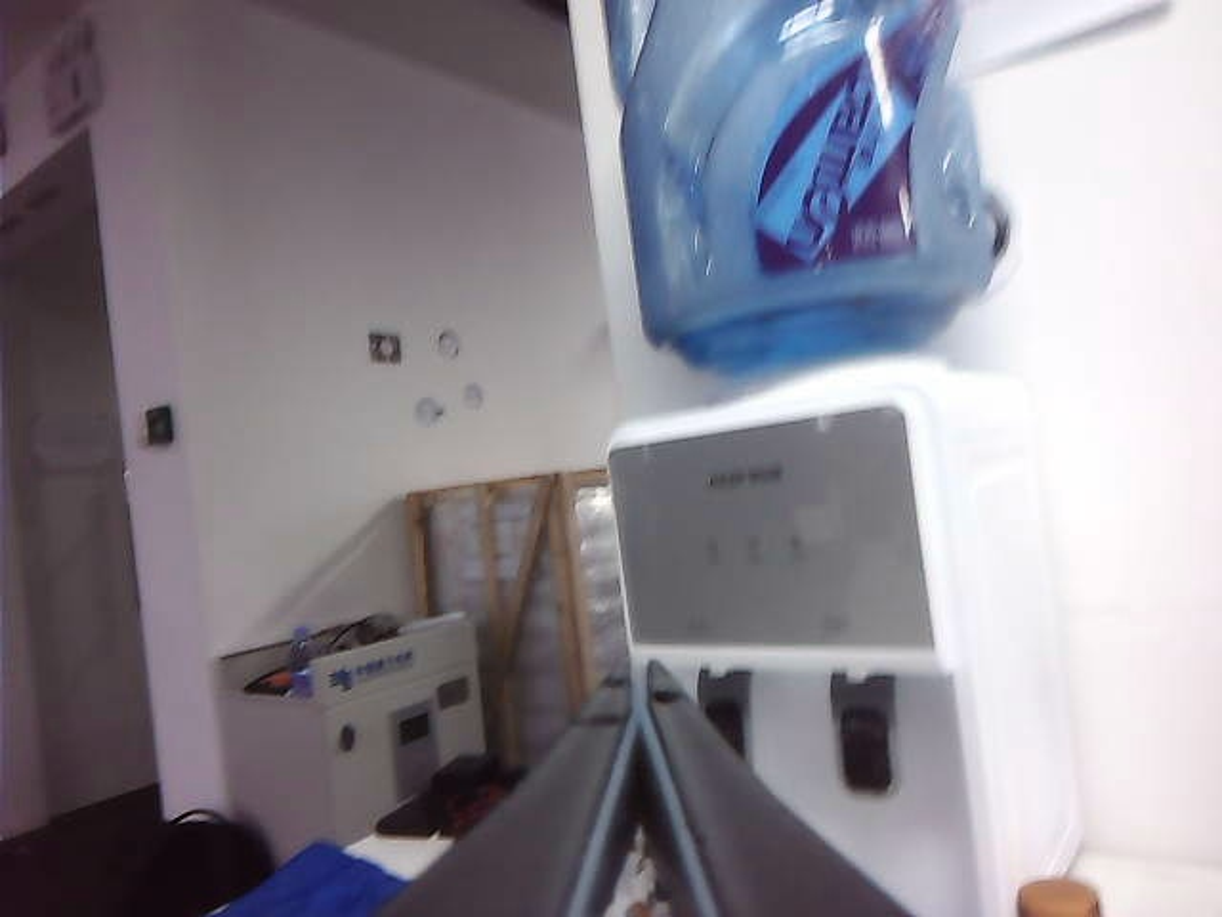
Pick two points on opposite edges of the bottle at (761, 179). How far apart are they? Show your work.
True span ≈ 27.6 cm
Edge pixels: (629, 195), (974, 154)
Span in the image = √((974 − 629)² + (195 − 154)²) = 347 px
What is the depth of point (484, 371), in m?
3.000
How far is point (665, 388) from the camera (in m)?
0.802
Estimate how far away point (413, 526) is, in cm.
267.0
